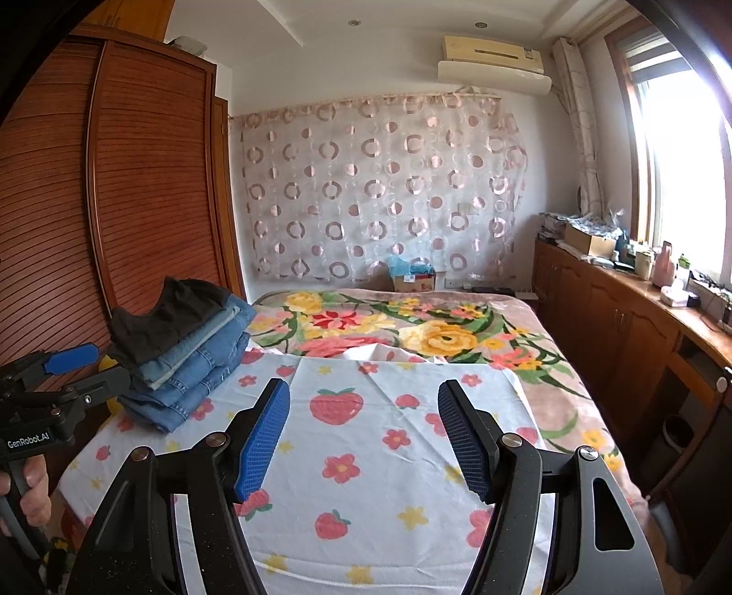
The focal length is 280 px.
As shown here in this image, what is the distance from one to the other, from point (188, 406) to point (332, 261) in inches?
75.68

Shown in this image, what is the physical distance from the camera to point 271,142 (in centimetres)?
187.6

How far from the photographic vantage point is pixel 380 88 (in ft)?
5.278

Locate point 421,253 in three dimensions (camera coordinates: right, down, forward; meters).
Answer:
(0.437, -0.473, 2.077)

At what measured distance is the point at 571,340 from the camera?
4.710 ft

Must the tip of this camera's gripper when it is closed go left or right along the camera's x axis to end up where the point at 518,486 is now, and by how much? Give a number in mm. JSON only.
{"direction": "right", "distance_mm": 38}

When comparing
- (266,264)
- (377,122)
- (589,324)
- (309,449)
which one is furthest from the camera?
(266,264)

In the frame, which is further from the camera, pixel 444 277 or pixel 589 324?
pixel 444 277

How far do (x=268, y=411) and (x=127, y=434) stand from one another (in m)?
0.409

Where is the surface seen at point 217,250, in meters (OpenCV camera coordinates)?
(-0.698, -0.327, 1.271)

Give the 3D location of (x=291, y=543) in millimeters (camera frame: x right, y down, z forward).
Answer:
(-66, 209, 207)

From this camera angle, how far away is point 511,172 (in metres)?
1.690

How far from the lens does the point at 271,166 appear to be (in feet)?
6.428

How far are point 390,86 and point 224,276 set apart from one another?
171.6cm

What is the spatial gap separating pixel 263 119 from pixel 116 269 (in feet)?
5.839

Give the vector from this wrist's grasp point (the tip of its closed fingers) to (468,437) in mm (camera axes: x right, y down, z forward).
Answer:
(33, 2, -46)

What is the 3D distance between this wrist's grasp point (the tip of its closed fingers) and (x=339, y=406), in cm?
27.9

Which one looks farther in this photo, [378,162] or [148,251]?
[378,162]

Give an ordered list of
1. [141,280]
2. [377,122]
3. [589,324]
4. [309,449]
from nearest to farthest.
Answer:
[309,449], [141,280], [589,324], [377,122]

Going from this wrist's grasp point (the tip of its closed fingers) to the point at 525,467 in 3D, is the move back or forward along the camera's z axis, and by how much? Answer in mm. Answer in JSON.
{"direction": "back", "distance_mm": 68}

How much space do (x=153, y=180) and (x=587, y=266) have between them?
208.2cm

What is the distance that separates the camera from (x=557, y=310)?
5.293ft

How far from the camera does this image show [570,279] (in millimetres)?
1430

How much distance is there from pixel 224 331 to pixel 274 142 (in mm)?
2007

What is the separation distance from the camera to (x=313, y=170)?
194.0 cm

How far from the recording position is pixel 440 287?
2082 mm
